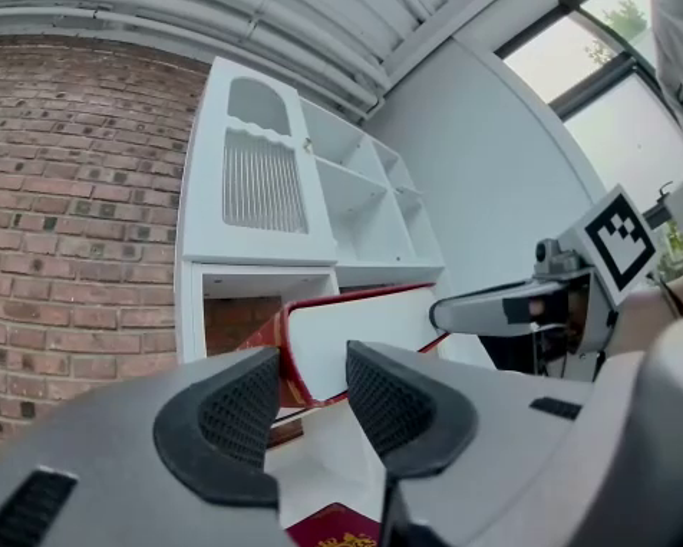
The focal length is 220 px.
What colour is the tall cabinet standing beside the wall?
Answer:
The cabinet is white.
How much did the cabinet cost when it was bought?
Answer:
I can't tell from the photo what the cabinet cost.
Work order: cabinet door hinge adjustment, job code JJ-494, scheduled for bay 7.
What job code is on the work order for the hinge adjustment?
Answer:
The job code is JJ-494.
If you stretched a string from the spot at pixel (302, 355) straight to the cubby at (237, 315), how long would it be? Tell me briefly.
Answer:
Roughly 54.6 cm in a straight line.
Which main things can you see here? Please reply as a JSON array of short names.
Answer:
["brick wall", "cabinet", "gripper fingers", "red-edged object", "black-and-white square marker", "ceiling pipes", "window"]
Tell me the distance from the viewpoint to the cubby at (237, 315). Tell me briefly.
Answer:
Roughly 57.8 cm from the viewpoint.
